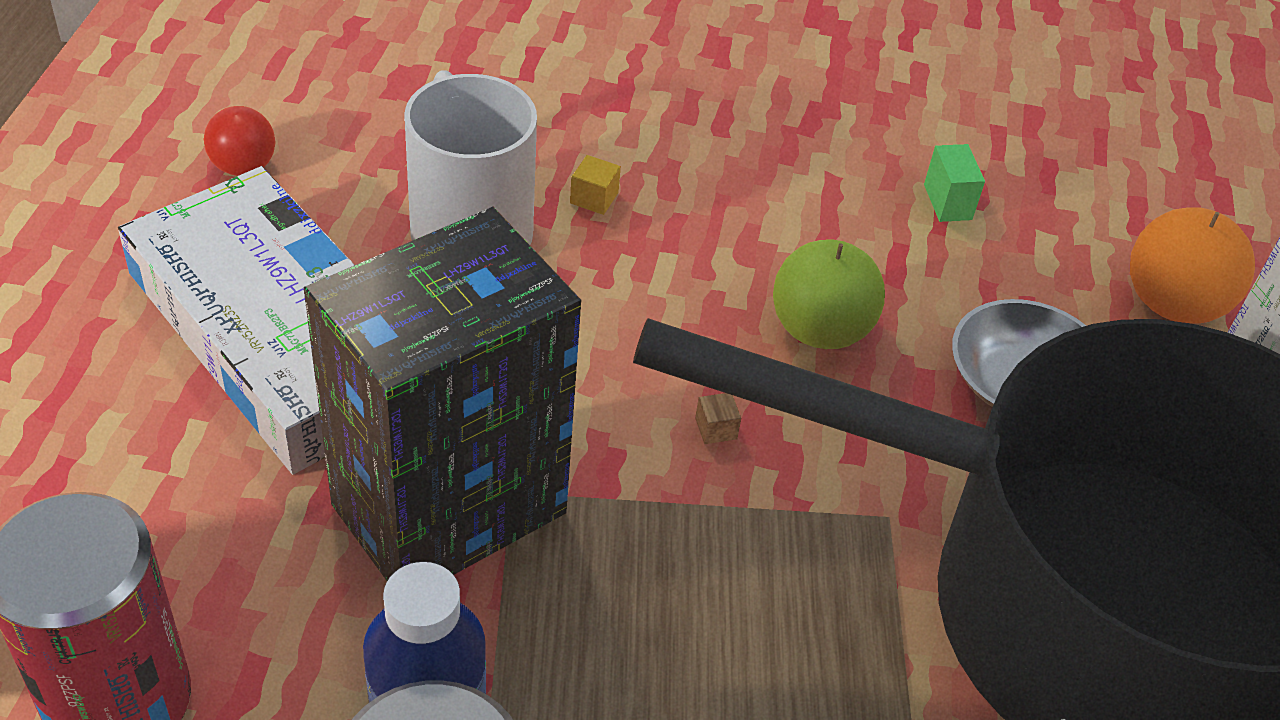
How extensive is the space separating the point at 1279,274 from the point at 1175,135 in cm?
30.9

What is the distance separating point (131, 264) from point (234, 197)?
70 mm

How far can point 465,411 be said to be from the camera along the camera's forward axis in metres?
0.664

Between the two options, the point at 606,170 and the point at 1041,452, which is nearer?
the point at 1041,452

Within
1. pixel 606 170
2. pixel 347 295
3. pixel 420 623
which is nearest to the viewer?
pixel 420 623

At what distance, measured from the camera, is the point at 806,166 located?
985mm

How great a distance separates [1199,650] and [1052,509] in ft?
0.338

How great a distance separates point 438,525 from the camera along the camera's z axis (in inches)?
28.05

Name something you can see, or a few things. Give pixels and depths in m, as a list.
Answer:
- bottle [423,633]: 0.590 m
- block [718,418]: 0.811 m

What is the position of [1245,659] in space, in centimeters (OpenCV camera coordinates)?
(30.4, 15.1, 75.3)

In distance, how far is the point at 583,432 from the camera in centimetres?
82.2

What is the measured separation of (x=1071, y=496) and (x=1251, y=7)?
0.536 metres

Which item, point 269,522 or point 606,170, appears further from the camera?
point 606,170

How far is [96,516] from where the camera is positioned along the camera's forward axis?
61.6 centimetres

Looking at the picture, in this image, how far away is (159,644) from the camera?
63.8cm

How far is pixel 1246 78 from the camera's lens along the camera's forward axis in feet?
3.570

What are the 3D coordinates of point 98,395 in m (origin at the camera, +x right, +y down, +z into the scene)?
(-0.294, 0.019, 0.813)

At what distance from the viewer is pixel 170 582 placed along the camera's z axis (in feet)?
2.424
